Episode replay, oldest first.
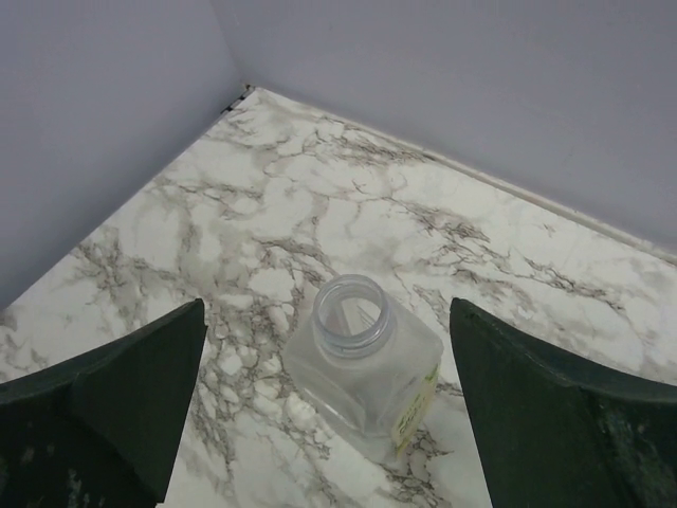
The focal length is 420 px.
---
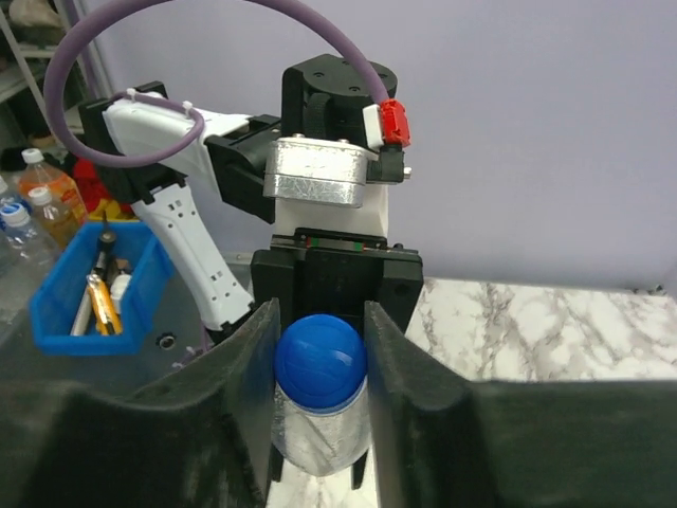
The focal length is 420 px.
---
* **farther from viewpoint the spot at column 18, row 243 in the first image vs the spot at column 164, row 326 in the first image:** the spot at column 18, row 243 in the first image
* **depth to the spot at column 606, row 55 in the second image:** 0.581 m
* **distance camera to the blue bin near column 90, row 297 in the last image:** 0.730 m
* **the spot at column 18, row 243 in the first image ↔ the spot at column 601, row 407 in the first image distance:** 0.648 m
